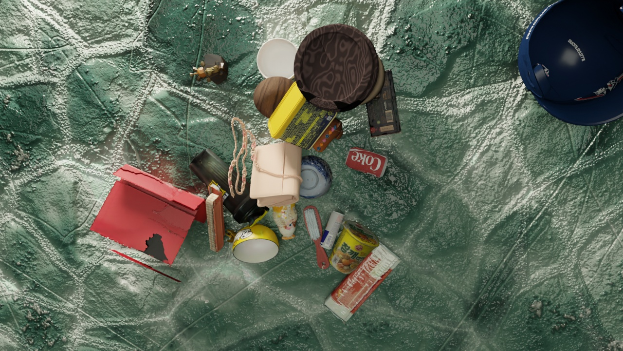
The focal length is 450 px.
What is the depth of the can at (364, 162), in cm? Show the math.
Edges: (347, 155), (385, 168)
Real span across the view ≈ 9.9 cm
Span in pixels = √((385 - 347)² + (168 - 155)²) = 40 px
Depth = focal length · real span / span in pixels = 450 · 9.9 / 40 = 111.4 cm
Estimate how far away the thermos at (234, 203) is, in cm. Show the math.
Edges: (199, 153), (259, 220)
Real span across the view ≈ 22.6 cm
Span in pixels = √((259 - 199)² + (220 - 153)²) = 90 px
Depth = focal length · real span / span in pixels = 450 · 22.6 / 90 = 113.0 cm
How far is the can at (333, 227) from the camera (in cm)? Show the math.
Edges: (338, 212), (324, 248)
Real span across the view ≈ 9.7 cm
Span in pixels = √((338 - 324)² + (248 - 212)²) = 39 px
Depth = focal length · real span / span in pixels = 450 · 9.7 / 39 = 111.9 cm
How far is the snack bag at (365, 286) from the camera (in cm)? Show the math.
Edges: (390, 250), (333, 313)
Real span across the view ≈ 21.6 cm
Span in pixels = √((390 - 333)² + (313 - 250)²) = 85 px
Depth = focal length · real span / span in pixels = 450 · 21.6 / 85 = 114.4 cm
